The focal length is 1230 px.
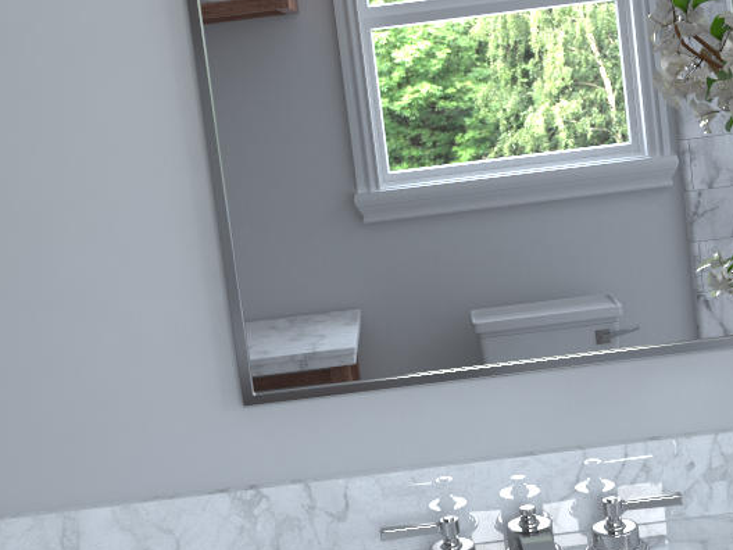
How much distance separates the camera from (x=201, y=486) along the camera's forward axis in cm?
166

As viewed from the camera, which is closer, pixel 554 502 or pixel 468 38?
pixel 468 38

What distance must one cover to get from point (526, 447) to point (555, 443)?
39 millimetres

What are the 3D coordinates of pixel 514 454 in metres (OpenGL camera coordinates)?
(0.19, -0.24, -1.63)

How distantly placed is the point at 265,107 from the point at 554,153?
369 millimetres

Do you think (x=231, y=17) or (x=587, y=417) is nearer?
(x=231, y=17)

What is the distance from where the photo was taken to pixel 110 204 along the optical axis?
1.60 metres

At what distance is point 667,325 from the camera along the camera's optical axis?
1579 mm

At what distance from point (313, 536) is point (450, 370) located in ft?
0.95

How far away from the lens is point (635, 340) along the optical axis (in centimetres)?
158

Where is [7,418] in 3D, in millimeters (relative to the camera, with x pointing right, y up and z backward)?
(-472, -188, -1647)

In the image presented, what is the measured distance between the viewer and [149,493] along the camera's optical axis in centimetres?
166

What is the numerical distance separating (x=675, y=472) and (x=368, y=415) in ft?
1.34

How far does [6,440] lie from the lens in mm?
1652

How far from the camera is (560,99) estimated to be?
153 centimetres

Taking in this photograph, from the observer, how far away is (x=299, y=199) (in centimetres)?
156

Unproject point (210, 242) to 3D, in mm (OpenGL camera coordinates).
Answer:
(-202, 43, -1601)

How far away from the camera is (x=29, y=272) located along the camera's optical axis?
1.61 meters

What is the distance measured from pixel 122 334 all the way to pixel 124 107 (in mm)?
295

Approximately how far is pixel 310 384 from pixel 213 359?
13cm
